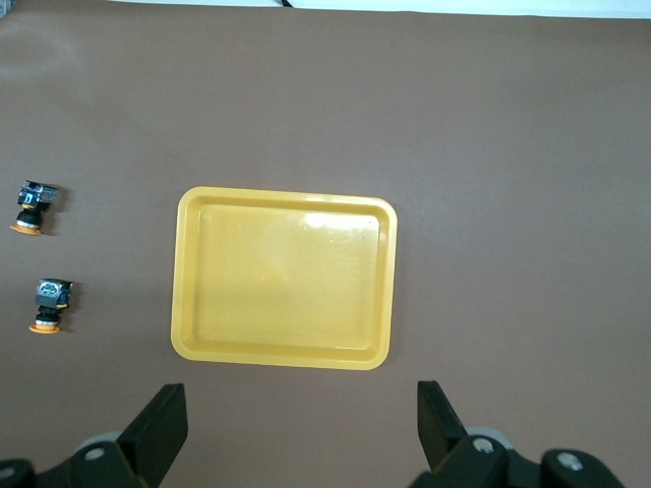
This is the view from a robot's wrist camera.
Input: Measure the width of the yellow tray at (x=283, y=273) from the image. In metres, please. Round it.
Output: About 0.33 m
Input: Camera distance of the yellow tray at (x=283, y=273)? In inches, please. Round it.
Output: About 24 in
